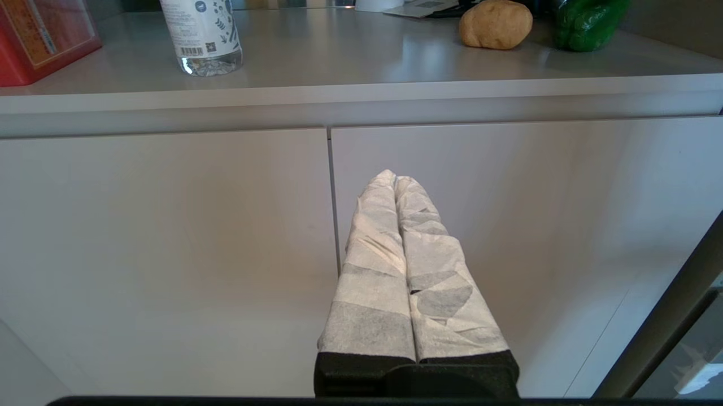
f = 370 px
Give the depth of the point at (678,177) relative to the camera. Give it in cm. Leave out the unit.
43.0
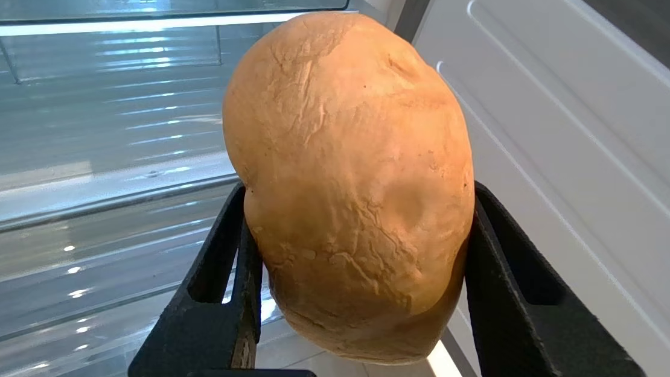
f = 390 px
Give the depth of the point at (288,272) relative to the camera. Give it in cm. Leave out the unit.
8.5
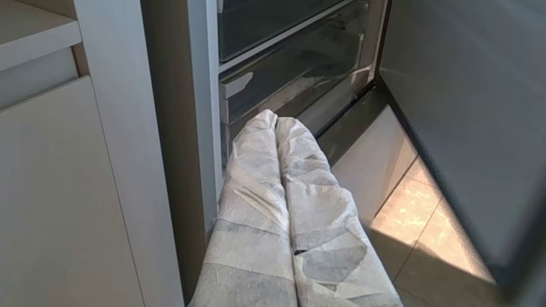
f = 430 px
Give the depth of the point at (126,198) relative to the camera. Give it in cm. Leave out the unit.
43.5
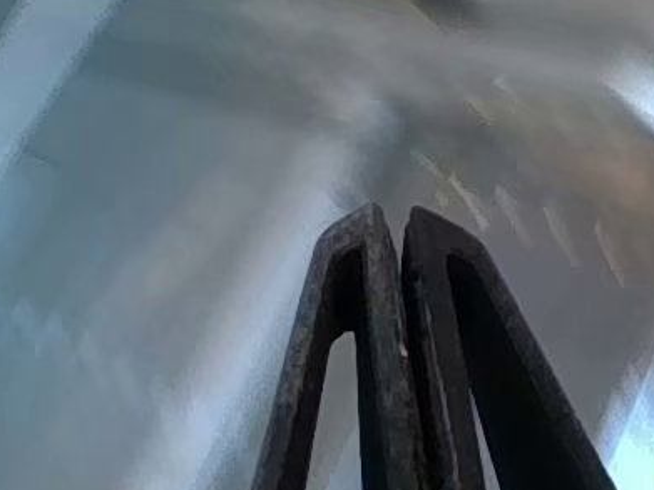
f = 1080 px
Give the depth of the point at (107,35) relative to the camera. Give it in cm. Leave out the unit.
48.0
